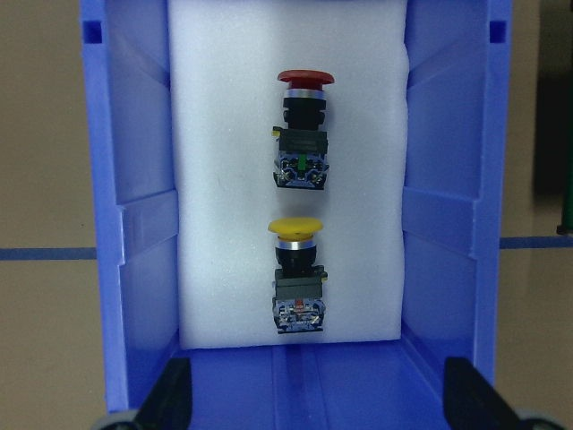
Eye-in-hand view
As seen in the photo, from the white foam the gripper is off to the right.
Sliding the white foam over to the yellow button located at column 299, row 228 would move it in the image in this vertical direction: down.
